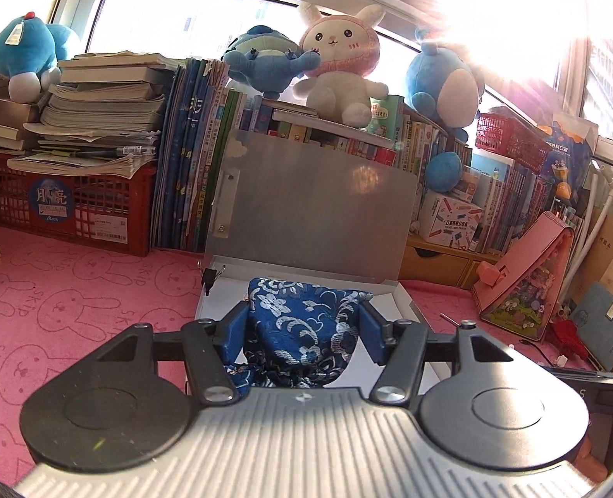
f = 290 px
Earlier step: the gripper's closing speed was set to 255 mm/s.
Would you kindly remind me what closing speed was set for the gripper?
The closing speed was set to 255 mm/s.
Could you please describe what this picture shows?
A black and grey gripper faces a bunched blue floral cloth in an open white box on a pink surface, with books and plush toys behind it near a bright window.
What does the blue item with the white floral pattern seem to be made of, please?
It seems to be made of fabric.
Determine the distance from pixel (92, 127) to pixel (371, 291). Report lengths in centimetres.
48.2 cm
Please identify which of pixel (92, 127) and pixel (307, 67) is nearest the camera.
pixel (92, 127)
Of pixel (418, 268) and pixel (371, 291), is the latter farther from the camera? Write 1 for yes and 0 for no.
0
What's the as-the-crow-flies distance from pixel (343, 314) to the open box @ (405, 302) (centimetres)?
32.1 cm
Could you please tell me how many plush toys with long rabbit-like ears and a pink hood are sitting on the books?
There is one.
